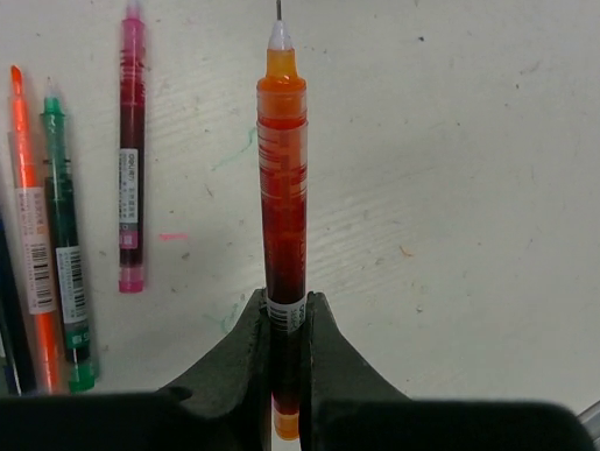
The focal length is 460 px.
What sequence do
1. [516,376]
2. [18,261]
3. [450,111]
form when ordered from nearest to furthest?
1. [18,261]
2. [450,111]
3. [516,376]

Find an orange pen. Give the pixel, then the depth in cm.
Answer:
(281, 173), 9.6 cm

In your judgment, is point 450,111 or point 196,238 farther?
point 450,111

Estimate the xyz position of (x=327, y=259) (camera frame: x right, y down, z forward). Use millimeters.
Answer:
(14, 16, 221)

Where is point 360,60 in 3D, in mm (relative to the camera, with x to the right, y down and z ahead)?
(30, -81, 220)

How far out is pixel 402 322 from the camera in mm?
236

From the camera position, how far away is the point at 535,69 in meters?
0.25

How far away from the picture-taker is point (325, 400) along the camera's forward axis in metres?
0.07

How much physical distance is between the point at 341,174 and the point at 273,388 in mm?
124

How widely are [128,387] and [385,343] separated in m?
0.12

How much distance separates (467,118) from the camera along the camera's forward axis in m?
0.24

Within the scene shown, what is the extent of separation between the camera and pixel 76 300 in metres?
0.18

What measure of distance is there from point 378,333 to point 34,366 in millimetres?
152

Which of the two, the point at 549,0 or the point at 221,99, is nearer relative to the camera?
the point at 221,99

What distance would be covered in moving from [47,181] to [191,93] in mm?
67

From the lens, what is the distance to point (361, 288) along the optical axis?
22.7 centimetres

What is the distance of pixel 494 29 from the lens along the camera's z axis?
0.794ft

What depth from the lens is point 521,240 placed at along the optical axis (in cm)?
25.6
